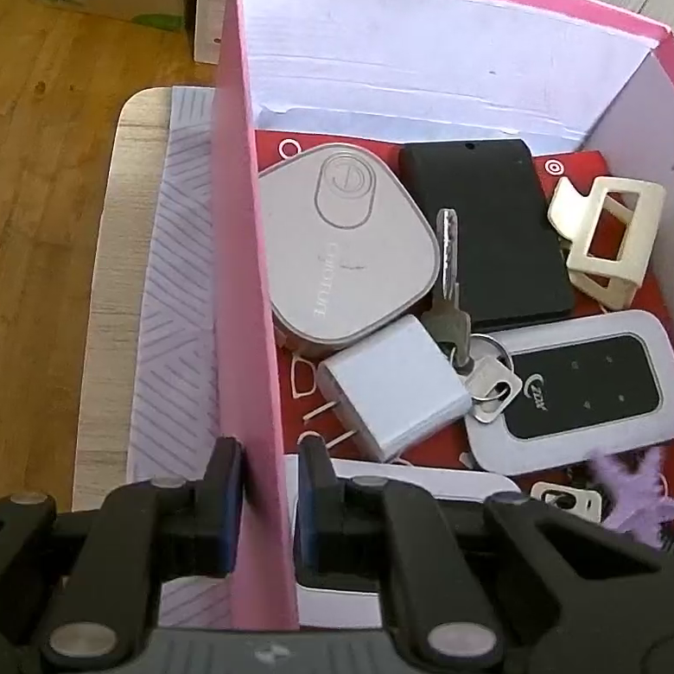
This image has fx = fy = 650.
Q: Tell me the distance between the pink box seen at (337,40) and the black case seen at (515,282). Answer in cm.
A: Roughly 12.4 centimetres.
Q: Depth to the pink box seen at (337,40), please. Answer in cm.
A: About 25.3 centimetres.
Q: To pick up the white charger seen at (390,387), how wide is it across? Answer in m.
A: That'd be about 0.046 metres.
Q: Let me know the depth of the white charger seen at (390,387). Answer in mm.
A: Looks like 228 millimetres.
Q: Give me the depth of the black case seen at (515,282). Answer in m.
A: I'd estimate 0.249 metres.
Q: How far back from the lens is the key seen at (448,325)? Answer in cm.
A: About 24.0 centimetres.
